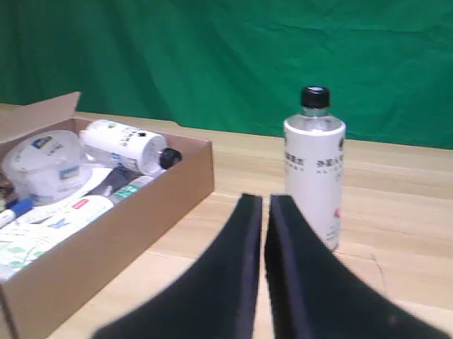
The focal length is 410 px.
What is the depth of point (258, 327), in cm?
37.6
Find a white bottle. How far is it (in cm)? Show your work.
Position in the image: (314, 175)
Opposite edges: (285, 165), (342, 169)
Size in the image = √((342 - 285)² + (169 - 165)²) = 57 px
True size ≈ 6.0 cm
Distance from the camera = focal length · true size / size in the image = 410 · 6.0 / 57 = 43.2 cm
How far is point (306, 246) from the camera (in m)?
0.09
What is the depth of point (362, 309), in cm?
6.5
